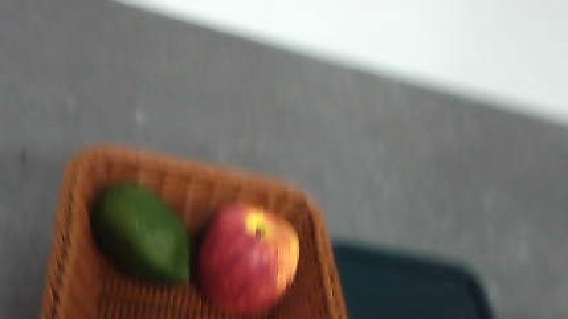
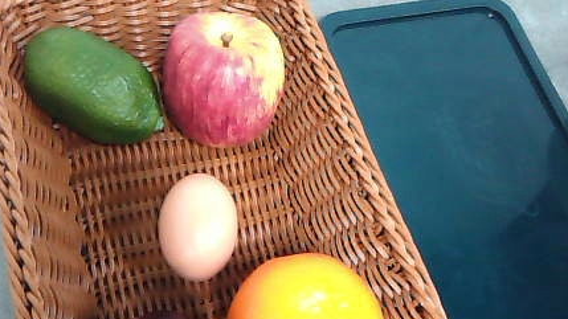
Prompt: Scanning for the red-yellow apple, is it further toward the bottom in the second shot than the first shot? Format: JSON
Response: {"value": "no"}

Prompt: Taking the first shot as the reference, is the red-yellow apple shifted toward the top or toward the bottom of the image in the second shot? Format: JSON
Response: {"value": "toward the top"}

